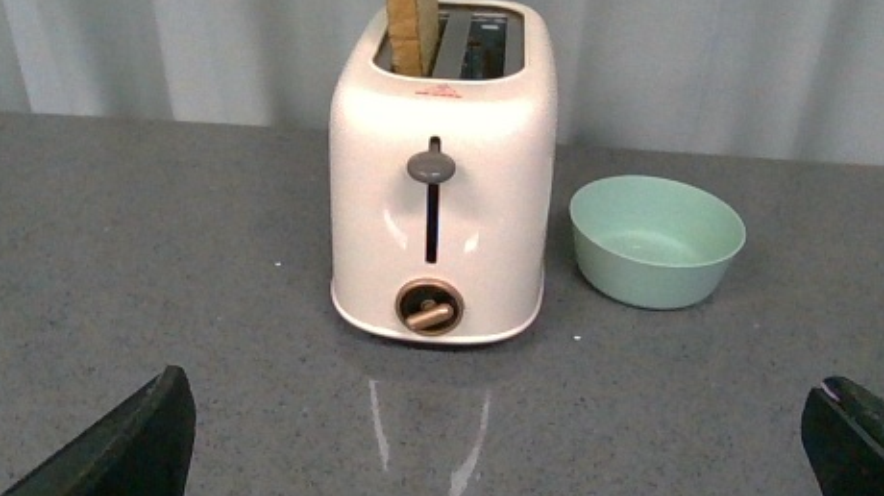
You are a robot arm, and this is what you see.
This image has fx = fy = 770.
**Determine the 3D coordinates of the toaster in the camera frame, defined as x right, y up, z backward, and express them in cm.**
(1.0, 4.2, -38.7)

